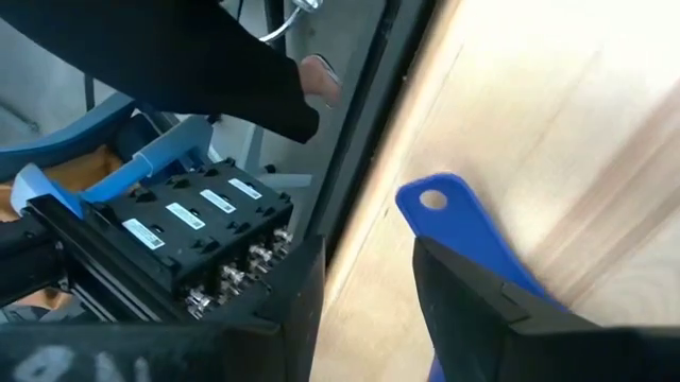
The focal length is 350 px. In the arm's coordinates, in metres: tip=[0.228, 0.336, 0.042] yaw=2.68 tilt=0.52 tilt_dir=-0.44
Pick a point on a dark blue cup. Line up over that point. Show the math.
Dark blue cup: pixel (452, 216)
Spot straight below the gripper: (415, 203)
Gap right in the picture ≈ 0.014 m
Gap up in the picture ≈ -0.004 m
Picture right, in the arm's axes = (cos(yaw), sin(yaw)) = (cos(2.68), sin(2.68)) = (-0.895, 0.445)
Picture up, in the arm's axes = (-sin(yaw), cos(yaw)) = (-0.445, -0.895)
Move = gap right × picture right + gap up × picture up = 0.014 × (-0.895, 0.445) + (-0.004) × (-0.445, -0.895) = (-0.011, 0.010) m
Goal = tip + move = (0.228, 0.336) + (-0.011, 0.010) = (0.217, 0.346) m
Distance to move = √((-0.011)² + 0.010²) = 0.015 m
Already lined up (within 0.02 m)? 0.015 < 0.02, so yes
